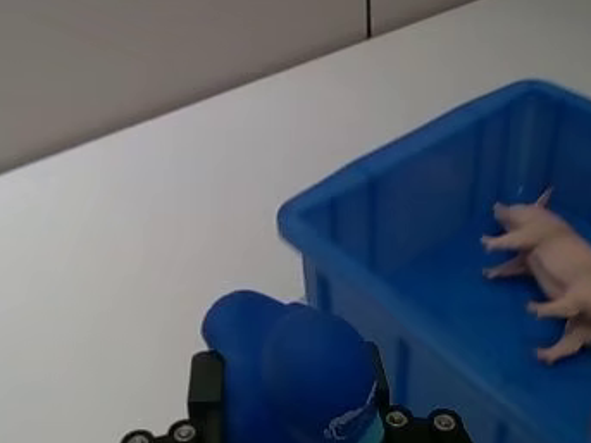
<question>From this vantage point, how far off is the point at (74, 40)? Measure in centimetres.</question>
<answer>I'd estimate 44.0 centimetres.</answer>
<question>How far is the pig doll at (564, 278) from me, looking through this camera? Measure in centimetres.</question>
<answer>Looks like 31.0 centimetres.</answer>
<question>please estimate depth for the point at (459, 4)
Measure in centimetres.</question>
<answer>About 63.6 centimetres from the camera.</answer>
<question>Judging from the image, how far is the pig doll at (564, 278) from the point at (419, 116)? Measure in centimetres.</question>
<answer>That's roughly 19.4 centimetres.</answer>
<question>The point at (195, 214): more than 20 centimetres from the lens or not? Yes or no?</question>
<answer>yes</answer>
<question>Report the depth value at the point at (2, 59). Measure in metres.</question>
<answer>The point at (2, 59) sits about 0.420 metres away.</answer>
